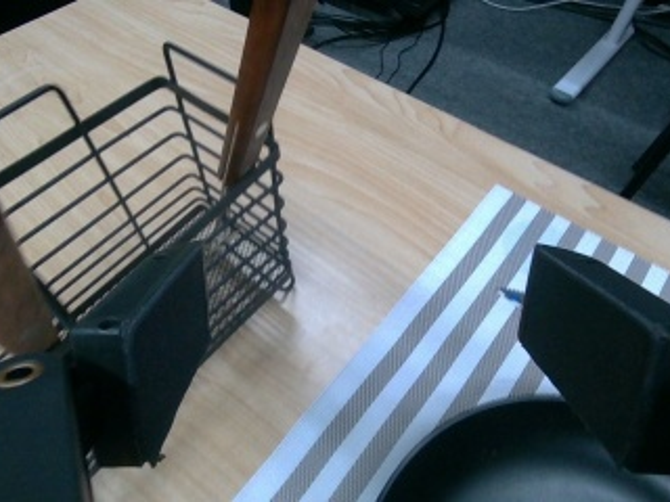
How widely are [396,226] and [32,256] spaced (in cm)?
25.6

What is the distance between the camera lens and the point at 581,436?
231 mm

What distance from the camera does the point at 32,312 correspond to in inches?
4.33

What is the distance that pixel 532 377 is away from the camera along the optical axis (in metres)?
0.267

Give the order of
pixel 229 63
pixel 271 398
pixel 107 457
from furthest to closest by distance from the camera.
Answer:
1. pixel 229 63
2. pixel 271 398
3. pixel 107 457

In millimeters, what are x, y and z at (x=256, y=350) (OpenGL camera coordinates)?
(-47, -60, -273)

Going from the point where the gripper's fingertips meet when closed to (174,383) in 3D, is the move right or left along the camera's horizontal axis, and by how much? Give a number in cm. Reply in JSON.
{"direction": "left", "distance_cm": 3.4}

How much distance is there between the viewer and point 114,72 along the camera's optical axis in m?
0.426

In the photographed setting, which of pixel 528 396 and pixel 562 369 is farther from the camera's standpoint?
pixel 528 396

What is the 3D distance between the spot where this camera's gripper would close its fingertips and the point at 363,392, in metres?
0.165

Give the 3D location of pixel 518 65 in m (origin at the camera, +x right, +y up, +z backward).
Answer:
(0.589, 0.597, -1.479)

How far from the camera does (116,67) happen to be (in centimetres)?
43.1

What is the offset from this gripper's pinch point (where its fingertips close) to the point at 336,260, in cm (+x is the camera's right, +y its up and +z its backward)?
(-0.4, 0.0, -19.8)

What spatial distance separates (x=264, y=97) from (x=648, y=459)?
0.400 ft

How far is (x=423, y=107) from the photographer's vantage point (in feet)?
1.328

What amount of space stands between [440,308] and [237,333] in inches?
5.06

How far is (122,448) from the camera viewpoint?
0.068 m

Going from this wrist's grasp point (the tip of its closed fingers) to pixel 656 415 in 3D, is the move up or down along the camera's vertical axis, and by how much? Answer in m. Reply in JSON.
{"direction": "down", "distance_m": 0.018}

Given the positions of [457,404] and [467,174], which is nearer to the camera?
[457,404]

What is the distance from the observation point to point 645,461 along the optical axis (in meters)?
0.070

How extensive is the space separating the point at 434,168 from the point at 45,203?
0.299 metres

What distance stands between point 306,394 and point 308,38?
4.969 ft

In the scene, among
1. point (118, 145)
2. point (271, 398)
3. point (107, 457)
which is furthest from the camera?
point (118, 145)

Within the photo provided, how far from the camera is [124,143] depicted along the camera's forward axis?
372 mm

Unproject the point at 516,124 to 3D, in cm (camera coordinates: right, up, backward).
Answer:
(51.9, 36.3, -131.9)

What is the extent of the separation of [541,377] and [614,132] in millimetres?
1304

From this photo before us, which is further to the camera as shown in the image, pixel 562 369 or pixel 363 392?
pixel 363 392
